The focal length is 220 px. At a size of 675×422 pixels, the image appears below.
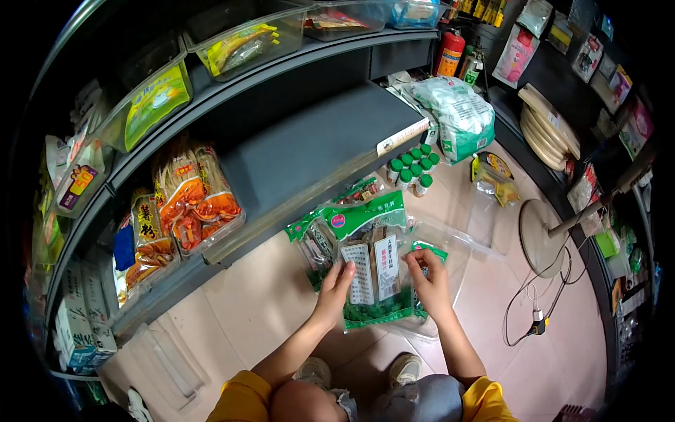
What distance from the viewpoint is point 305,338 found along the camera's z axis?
291 millimetres

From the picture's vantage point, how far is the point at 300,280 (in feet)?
2.130

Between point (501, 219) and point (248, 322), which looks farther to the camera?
point (501, 219)

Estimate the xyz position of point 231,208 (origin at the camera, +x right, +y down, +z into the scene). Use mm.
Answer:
(-241, -6, 449)

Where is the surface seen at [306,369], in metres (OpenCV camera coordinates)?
(-0.085, 0.431, 0.471)

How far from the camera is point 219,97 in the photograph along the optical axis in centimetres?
29.0

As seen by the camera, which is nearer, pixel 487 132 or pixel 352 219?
pixel 352 219

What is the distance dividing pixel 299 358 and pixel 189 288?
55.7 centimetres

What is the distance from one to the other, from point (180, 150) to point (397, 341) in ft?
2.535

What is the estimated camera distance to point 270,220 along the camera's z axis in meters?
0.583

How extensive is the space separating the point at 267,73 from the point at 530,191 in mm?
1233

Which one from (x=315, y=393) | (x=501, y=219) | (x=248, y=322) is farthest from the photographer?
(x=501, y=219)

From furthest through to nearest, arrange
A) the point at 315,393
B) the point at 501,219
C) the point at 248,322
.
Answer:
the point at 501,219
the point at 248,322
the point at 315,393

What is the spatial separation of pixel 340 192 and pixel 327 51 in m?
0.485

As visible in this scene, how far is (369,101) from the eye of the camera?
0.731 metres

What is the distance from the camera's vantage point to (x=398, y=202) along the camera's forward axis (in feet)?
1.024

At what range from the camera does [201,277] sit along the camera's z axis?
599mm

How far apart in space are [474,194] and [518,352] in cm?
70.2

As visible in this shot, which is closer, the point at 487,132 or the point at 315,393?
the point at 315,393

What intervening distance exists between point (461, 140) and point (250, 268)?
92.2 cm

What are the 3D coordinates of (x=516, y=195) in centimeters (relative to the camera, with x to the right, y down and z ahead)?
(82.5, -7.3, 75.2)

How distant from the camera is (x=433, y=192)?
80.1 centimetres

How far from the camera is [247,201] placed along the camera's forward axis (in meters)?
0.598
